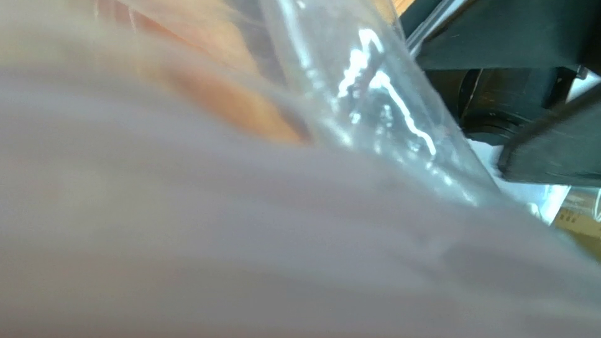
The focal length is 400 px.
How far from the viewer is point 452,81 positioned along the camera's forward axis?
38.0 centimetres

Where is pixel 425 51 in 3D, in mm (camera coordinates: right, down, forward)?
(55, -52, 178)

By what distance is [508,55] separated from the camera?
0.594 ft

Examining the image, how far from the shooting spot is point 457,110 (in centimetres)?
37.8

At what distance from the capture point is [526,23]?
17.2cm

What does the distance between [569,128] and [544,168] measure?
1.3cm

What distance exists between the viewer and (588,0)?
6.70 inches

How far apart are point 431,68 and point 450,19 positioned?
2.2cm

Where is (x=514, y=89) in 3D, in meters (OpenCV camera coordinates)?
(0.176, -0.065, 0.325)

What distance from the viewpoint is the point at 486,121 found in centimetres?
34.1

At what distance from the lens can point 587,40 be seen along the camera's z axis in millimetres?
181

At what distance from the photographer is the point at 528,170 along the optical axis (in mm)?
107

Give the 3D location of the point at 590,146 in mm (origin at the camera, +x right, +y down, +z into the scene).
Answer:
(77, -6, 103)

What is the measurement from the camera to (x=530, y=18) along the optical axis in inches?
6.76
